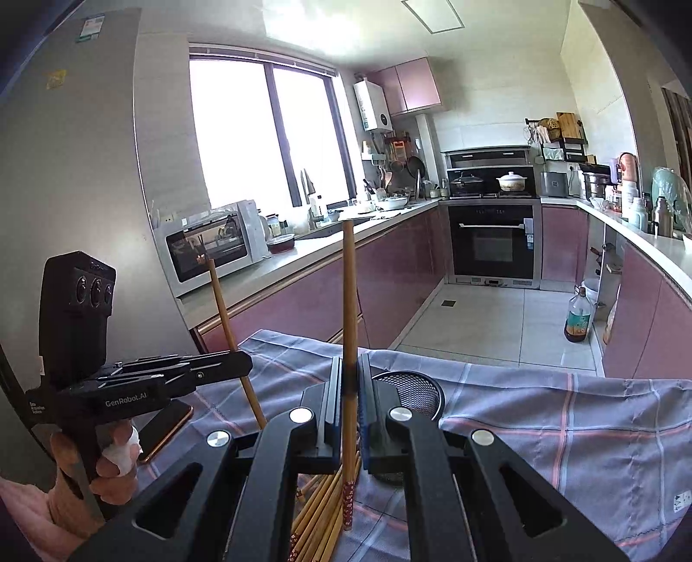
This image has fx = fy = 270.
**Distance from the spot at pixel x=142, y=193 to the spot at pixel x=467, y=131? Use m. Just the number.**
2.774

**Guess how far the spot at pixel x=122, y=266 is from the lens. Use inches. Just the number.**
15.6

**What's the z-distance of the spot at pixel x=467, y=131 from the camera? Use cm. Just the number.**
209.0

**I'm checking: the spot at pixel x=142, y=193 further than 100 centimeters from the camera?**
no

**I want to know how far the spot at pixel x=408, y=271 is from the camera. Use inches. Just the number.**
67.4

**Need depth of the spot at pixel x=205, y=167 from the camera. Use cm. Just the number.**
118.1

